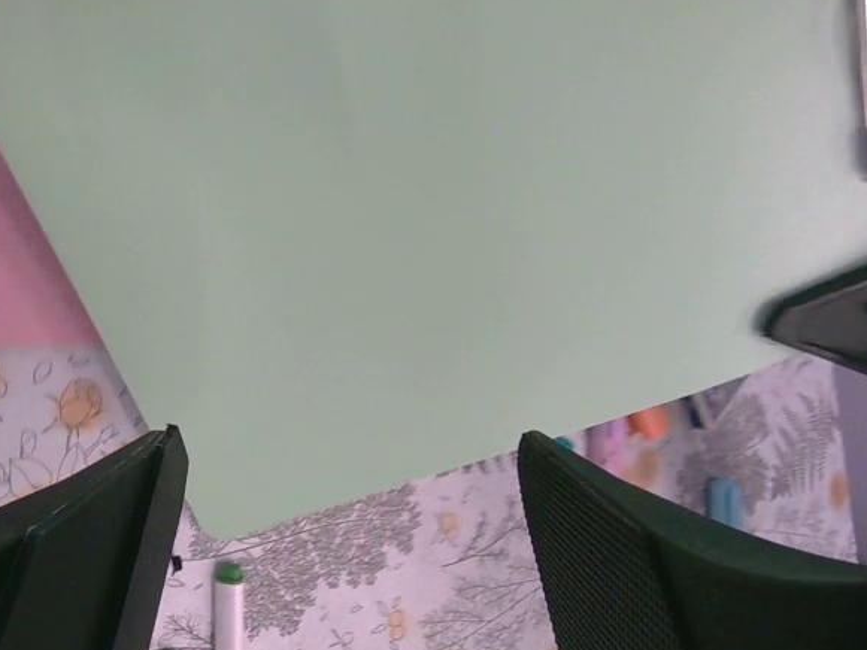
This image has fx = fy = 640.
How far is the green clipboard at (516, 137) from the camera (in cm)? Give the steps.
Actual size ≈ 26.7 cm
Opposite edges: (70, 278), (847, 33)
Size in pixels = √((847 − 70)² + (278 − 33)²) = 815 px
Depth = focal length × actual size ÷ size in pixels = 640 × 26.7 ÷ 815 = 21.0 cm
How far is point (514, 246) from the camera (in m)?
0.230
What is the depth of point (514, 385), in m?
0.250
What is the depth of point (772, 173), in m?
0.218
